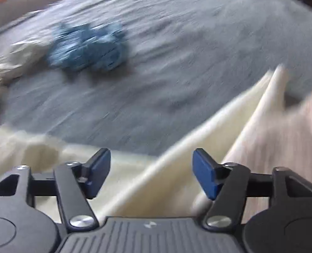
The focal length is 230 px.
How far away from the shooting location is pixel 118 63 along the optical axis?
41.8cm

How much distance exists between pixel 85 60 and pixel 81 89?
63mm

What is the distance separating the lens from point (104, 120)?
337 mm

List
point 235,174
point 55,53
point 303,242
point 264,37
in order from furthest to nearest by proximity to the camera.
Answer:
point 55,53
point 264,37
point 235,174
point 303,242

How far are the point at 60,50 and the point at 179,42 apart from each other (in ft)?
0.984

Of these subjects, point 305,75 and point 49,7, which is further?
point 49,7

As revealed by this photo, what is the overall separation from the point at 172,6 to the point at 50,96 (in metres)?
0.407

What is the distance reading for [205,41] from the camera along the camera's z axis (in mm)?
411

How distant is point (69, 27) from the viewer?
0.594m

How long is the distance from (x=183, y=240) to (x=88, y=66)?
0.436m

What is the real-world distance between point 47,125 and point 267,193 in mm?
363

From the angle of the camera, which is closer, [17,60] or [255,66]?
[255,66]

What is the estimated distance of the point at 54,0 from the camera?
1.546 meters

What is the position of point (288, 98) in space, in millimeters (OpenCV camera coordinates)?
(183, -34, 277)

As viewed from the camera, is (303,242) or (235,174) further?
(235,174)

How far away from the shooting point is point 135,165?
273 mm

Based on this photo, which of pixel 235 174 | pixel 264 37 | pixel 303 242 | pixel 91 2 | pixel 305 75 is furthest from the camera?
pixel 91 2

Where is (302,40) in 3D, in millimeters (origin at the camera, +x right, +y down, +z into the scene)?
(283, -156, 354)

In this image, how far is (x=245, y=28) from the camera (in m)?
0.417

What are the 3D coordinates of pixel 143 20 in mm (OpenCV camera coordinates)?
(-31, -273, 549)

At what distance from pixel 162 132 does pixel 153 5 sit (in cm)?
48.7

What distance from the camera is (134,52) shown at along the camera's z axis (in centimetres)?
44.4

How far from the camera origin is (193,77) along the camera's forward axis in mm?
354
